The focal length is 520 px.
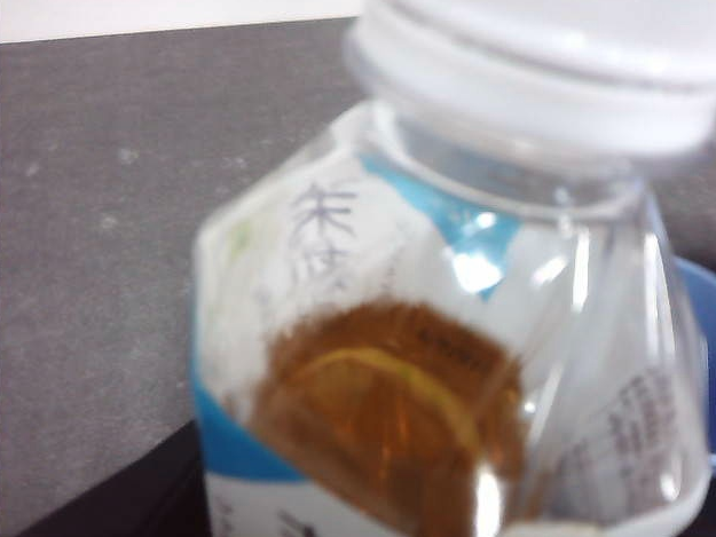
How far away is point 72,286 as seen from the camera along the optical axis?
314 mm

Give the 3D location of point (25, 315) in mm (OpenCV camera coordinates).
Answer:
(-188, 27, 299)

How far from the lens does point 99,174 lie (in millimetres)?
384

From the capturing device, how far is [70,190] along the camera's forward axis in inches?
14.57

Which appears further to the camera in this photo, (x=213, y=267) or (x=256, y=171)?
(x=256, y=171)

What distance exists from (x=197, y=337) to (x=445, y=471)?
93mm

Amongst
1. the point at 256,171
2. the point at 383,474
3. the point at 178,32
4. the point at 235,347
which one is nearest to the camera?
the point at 383,474

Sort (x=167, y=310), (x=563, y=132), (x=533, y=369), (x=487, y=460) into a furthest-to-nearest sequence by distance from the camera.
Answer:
1. (x=563, y=132)
2. (x=167, y=310)
3. (x=533, y=369)
4. (x=487, y=460)

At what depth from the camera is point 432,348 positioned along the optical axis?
17.7 centimetres

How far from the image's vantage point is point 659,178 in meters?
0.428

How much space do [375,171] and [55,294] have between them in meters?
0.203

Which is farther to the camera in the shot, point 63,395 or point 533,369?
point 63,395

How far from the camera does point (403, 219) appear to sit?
0.724 feet

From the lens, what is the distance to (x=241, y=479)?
0.084m

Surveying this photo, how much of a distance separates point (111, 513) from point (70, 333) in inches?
9.96

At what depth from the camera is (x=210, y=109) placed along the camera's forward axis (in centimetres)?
45.0

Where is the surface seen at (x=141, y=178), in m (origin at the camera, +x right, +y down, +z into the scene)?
(-0.158, -0.066, 0.385)

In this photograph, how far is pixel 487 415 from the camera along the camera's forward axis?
0.103m

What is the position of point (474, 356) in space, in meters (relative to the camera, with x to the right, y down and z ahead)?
(0.041, 0.031, 0.183)

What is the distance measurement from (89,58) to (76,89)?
57mm

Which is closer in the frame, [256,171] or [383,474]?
[383,474]

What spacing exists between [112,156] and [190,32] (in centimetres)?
21.3

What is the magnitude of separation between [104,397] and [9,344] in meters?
0.066
